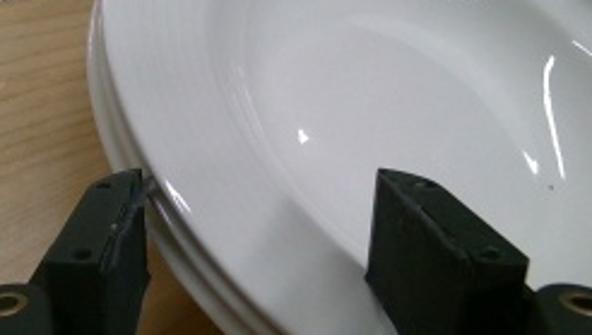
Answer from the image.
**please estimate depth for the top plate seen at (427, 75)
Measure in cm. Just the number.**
20.7

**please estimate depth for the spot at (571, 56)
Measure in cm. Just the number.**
21.5

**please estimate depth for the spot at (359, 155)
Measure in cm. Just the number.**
17.4

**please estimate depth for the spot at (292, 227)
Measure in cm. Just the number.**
9.7

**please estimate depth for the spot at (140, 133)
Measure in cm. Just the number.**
9.1

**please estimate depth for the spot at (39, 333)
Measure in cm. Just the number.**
5.7

